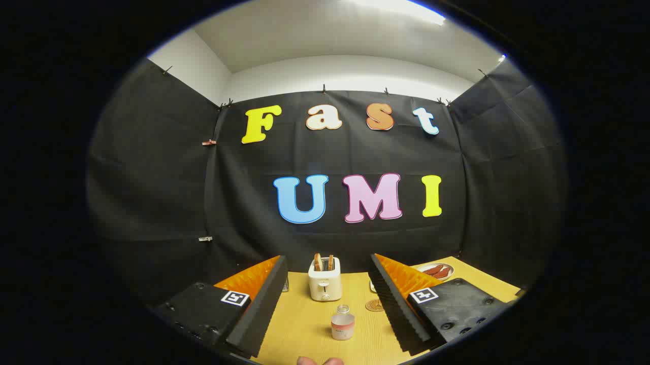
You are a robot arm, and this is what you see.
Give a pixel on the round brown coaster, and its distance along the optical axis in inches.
(374, 305), 17.5 inches
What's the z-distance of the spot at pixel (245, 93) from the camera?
40.8 inches
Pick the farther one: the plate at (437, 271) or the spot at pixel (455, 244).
the spot at pixel (455, 244)
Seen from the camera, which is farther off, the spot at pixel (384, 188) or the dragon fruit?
The camera can't see the dragon fruit from here.
